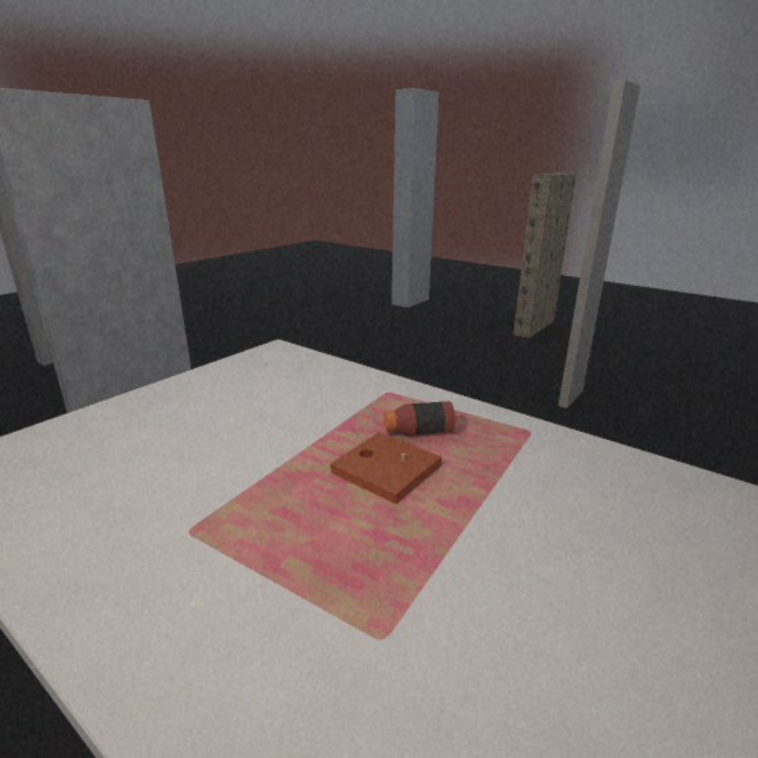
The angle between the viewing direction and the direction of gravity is 66 deg.
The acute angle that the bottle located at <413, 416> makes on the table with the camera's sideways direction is 10 deg.
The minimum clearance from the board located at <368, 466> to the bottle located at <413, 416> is 1 centimetre.
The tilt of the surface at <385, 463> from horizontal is 0 deg.
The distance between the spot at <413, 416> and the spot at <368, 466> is 11 centimetres.
